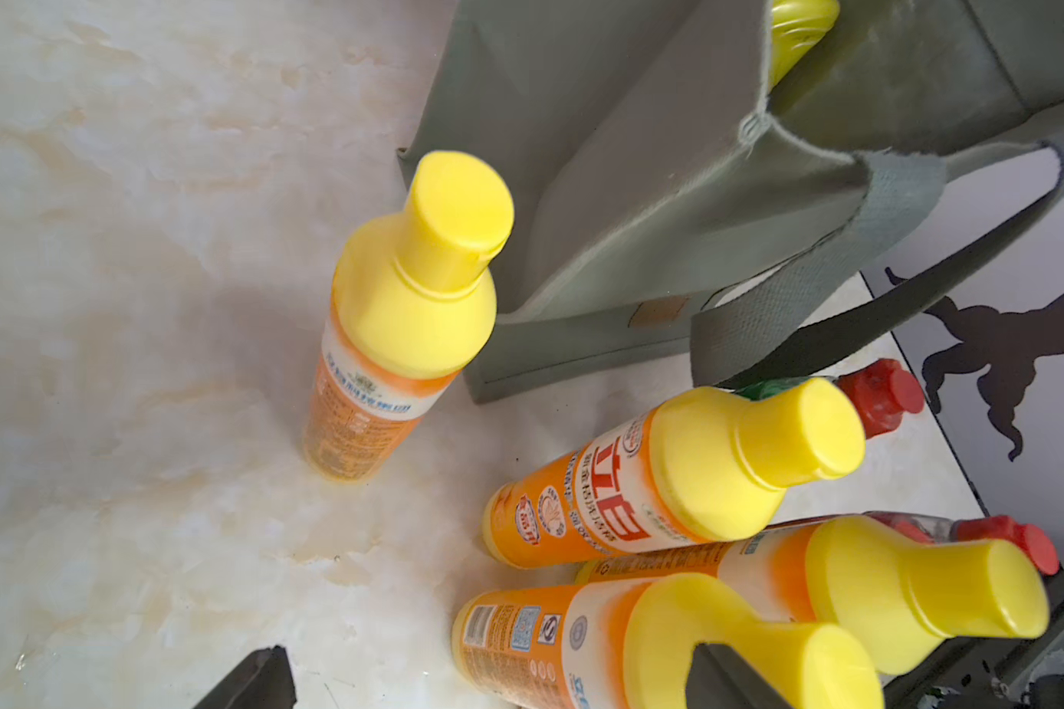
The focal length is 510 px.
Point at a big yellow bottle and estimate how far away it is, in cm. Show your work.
Position in the image: (411, 322)
Edges: (331, 303), (490, 333)
Apparent size = √((490 − 331)² + (333 − 303)²) = 162 px
Real size ≈ 5.1 cm
Depth = focal length × real size ÷ apparent size = 510 × 5.1 ÷ 162 = 16.1 cm
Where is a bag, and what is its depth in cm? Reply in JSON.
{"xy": [906, 86], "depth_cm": 29.8}
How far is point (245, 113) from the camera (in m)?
0.388
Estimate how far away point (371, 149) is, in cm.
42.2
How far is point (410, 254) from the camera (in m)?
0.138
